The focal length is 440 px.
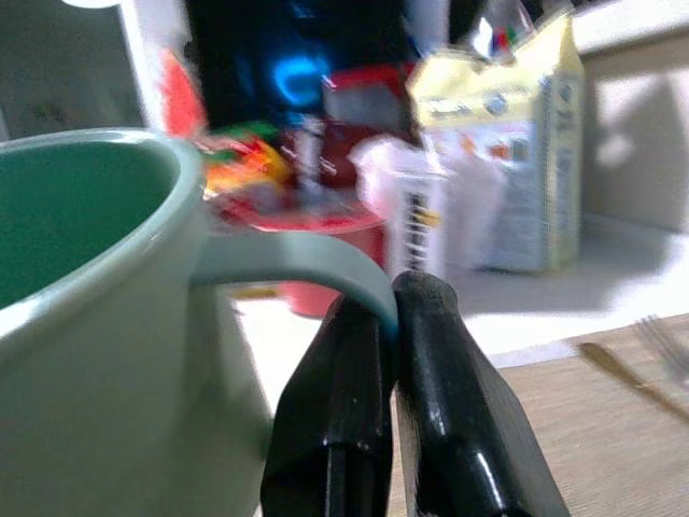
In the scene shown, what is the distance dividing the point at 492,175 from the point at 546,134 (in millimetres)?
58

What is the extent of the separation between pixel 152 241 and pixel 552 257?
41.3 cm

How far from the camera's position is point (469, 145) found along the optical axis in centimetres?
40.1

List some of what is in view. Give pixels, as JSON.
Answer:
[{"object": "green mug", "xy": [87, 303]}]

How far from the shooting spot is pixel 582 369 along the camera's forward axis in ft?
0.83

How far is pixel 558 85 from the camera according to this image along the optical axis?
36.6 cm

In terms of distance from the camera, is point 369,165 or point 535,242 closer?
point 369,165

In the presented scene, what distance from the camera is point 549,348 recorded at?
0.28 meters

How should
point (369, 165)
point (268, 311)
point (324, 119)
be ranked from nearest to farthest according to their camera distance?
point (369, 165) < point (268, 311) < point (324, 119)

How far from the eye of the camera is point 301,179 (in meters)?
0.46

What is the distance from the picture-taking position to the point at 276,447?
0.06m

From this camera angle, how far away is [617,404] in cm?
22.3

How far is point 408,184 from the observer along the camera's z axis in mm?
332

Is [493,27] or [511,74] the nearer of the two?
[511,74]

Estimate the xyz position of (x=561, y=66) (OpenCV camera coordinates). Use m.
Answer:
(0.177, -0.159, 0.360)

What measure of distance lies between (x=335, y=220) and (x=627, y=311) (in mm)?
228

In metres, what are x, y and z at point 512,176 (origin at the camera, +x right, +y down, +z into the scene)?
(0.145, -0.072, 0.383)
